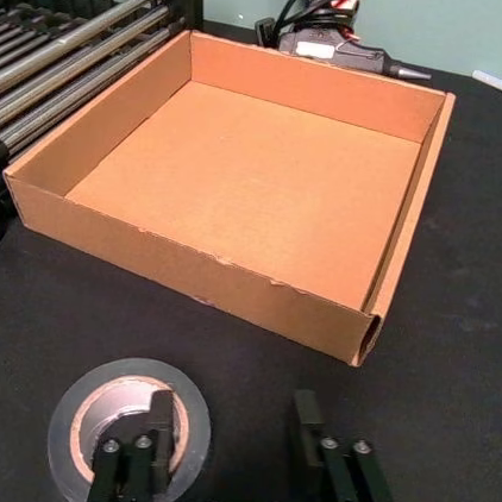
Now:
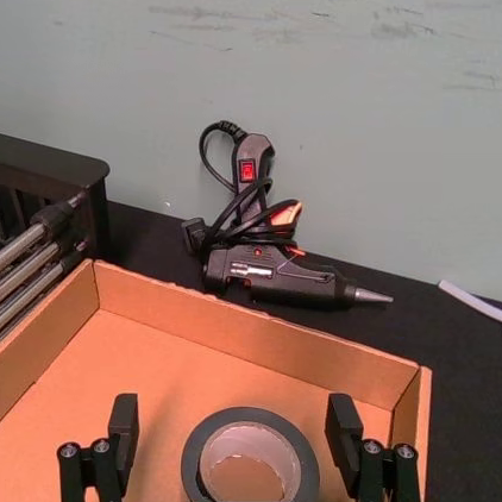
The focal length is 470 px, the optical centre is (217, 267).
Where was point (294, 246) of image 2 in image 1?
[351, 31]
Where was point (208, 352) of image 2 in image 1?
[279, 107]
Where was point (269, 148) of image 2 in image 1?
out of view
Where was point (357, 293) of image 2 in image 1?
[401, 71]
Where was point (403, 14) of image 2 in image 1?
out of view
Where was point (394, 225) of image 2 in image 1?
[438, 17]
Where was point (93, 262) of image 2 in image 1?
[190, 32]
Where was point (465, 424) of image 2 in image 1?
[478, 153]
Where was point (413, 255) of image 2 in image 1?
[452, 47]
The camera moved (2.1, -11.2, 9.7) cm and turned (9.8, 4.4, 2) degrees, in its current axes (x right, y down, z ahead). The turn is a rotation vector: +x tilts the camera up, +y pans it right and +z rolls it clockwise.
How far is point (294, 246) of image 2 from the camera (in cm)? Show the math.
Same point in image 1: (351, 31)
Lens distortion: small
Corrected for the turn = (351, 31) rotated by (-9.8, -4.4, -2) degrees = (299, 124)
Disparity in y = 124 − 246 = -122 px
Pixels from centre = 124 − 267 = -143 px
Depth = (focal length × move down − pixels from centre × move ahead) / disparity = (470 × (-11.2) − (-143) × 9.7) / (-122) = (-5264 − (-1387.1)) / (-122) = -3876.9 / (-122) = 31.8 cm
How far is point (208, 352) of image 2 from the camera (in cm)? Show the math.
Same point in image 1: (279, 107)
Lens distortion: small
Corrected for the turn = (279, 107) rotated by (-9.8, -4.4, -2) degrees = (237, 192)
Disparity in y = 192 − 352 = -160 px
Pixels from centre = 192 − 267 = -75 px
Depth = (focal length × move down − pixels from centre × move ahead) / disparity = (470 × (-11.2) − (-75) × 9.7) / (-160) = (-5264 − (-727.5)) / (-160) = -4536.5 / (-160) = 28.4 cm
